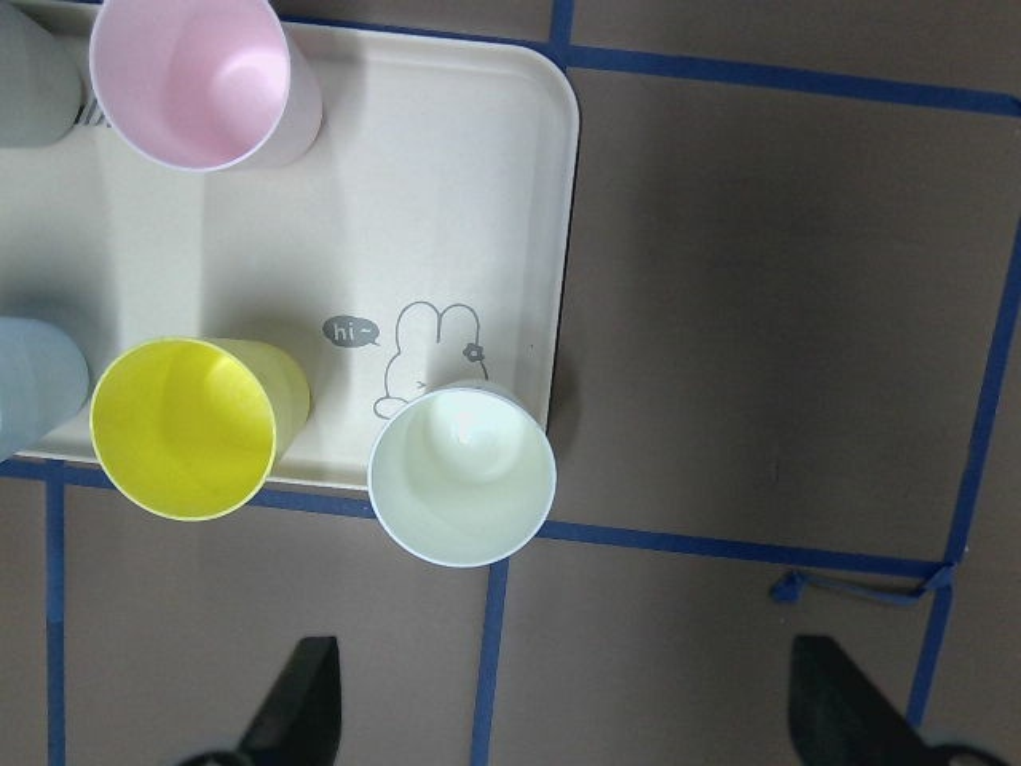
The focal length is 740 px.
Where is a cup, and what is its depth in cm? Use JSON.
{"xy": [197, 415], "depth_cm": 35.8}
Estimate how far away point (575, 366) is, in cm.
38.0
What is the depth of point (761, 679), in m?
0.41
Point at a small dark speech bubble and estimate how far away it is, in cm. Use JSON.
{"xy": [345, 331], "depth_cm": 37.7}
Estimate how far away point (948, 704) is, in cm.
41.1
